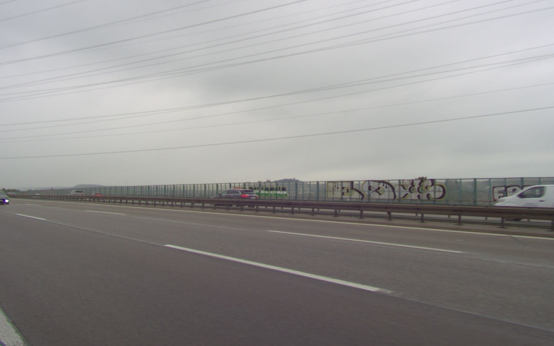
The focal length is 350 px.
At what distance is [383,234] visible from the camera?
37.1 feet

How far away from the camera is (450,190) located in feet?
103

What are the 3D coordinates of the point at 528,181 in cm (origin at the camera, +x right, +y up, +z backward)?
(1978, -66, -2732)

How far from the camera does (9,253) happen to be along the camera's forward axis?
29.5ft

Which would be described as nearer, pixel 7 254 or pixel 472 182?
pixel 7 254

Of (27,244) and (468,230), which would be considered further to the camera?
(468,230)

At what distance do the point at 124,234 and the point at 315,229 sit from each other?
6760 millimetres

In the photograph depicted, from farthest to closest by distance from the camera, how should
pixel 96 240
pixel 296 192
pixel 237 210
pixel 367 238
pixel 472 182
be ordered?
pixel 296 192 > pixel 472 182 > pixel 237 210 > pixel 96 240 > pixel 367 238

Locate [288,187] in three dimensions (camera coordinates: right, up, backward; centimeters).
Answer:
(153, -186, -4527)

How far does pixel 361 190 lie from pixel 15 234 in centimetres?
3094

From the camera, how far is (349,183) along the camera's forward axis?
38795 millimetres

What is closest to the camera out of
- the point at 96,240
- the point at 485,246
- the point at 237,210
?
the point at 485,246

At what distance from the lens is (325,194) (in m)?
41.1

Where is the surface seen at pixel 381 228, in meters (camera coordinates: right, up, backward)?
(3.85, -2.00, -12.95)

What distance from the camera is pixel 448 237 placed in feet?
34.0

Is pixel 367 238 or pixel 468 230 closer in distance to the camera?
pixel 367 238

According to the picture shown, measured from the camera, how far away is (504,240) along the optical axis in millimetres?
9451

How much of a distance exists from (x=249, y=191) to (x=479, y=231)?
4074 cm

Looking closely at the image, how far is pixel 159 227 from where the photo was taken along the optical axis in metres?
14.5

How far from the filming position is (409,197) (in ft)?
112

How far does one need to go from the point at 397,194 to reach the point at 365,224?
22735 mm

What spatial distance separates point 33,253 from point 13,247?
171cm

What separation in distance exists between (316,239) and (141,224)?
915 cm
